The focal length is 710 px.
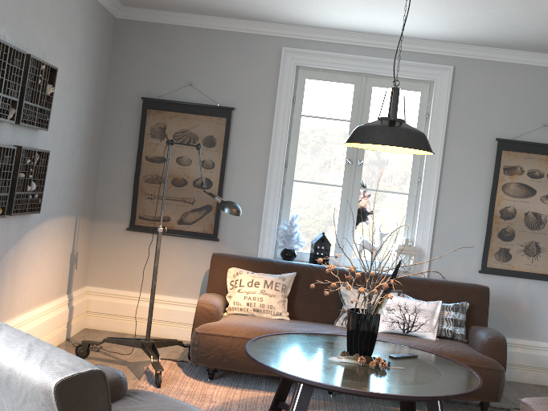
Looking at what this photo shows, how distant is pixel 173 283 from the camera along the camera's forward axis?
608cm

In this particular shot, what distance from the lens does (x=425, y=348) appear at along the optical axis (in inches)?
188

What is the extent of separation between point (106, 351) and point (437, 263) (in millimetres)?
2784

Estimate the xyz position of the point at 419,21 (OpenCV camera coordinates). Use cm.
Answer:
(109, -137, 530)

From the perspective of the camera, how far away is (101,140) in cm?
606

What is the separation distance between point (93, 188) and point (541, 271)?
3.82m

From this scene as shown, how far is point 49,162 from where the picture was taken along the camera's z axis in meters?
4.88

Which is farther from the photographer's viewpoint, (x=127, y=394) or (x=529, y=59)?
(x=529, y=59)

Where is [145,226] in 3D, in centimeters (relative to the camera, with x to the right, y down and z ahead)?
(-109, 18, 605)

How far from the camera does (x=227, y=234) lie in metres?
6.06

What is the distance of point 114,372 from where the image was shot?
2947 mm

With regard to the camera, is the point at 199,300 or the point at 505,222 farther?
the point at 505,222

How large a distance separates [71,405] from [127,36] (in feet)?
14.9

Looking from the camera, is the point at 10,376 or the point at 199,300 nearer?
the point at 10,376

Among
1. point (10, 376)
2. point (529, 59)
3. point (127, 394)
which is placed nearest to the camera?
point (10, 376)

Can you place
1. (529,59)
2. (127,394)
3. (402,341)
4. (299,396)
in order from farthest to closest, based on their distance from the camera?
(529,59) > (402,341) > (299,396) > (127,394)

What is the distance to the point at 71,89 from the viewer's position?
16.9 feet

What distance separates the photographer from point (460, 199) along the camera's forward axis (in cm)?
598

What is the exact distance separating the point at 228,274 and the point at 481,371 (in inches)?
76.0

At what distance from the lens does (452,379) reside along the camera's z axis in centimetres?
375

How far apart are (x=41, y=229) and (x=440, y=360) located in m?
2.76

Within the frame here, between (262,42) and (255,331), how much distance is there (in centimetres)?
254

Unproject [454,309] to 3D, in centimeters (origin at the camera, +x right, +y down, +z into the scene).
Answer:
(132, 76, 522)
